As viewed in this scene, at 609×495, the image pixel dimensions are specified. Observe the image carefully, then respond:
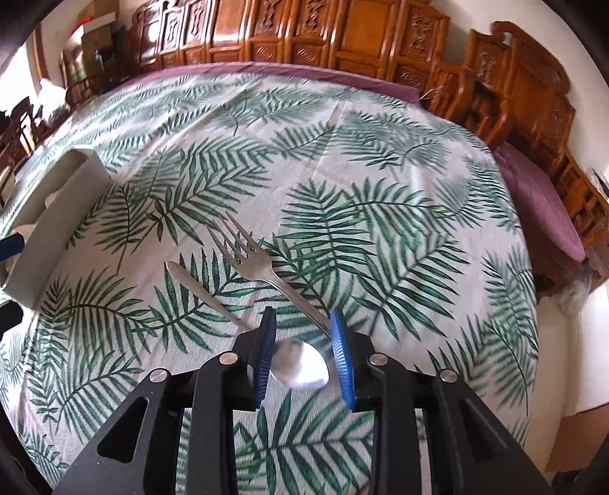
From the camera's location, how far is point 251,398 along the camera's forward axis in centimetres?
6.1

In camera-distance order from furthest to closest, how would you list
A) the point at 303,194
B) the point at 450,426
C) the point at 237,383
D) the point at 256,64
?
the point at 256,64
the point at 303,194
the point at 237,383
the point at 450,426

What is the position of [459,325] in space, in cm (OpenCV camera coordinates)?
(12.7, 5.5, 15.3)

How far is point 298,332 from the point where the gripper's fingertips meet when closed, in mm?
23

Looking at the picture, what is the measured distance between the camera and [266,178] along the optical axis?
0.218m

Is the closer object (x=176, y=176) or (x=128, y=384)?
(x=128, y=384)

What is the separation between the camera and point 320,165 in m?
0.234

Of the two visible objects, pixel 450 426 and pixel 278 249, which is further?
pixel 278 249

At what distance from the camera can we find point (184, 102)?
12.88 inches

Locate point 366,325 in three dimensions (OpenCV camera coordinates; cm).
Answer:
(4.3, 4.7, 15.2)

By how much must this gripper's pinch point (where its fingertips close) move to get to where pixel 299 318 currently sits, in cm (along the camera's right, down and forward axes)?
(-0.4, 0.4, 2.3)

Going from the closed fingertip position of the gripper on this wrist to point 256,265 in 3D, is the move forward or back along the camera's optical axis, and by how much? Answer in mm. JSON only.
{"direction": "forward", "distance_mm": 41}

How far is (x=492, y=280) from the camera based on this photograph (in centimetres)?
17.6

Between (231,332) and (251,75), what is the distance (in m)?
0.519

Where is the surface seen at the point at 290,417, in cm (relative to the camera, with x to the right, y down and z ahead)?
(-0.8, 9.8, 11.9)

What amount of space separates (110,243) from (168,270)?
3.35 inches

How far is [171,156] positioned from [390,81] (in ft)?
3.257

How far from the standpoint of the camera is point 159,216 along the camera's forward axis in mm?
189

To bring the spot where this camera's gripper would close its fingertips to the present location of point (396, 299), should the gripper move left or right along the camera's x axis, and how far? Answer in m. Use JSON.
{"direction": "right", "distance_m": 0.068}

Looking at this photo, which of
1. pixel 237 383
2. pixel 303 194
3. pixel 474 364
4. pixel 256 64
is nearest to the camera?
pixel 237 383

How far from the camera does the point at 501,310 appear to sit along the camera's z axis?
0.160 m

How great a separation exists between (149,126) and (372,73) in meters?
0.940

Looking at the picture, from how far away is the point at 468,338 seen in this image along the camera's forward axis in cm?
14.8

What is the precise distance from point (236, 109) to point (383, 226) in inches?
11.17

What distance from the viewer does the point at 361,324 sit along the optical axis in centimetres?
15.2

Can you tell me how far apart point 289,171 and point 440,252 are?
0.541ft

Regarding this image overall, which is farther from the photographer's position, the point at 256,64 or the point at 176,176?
the point at 256,64
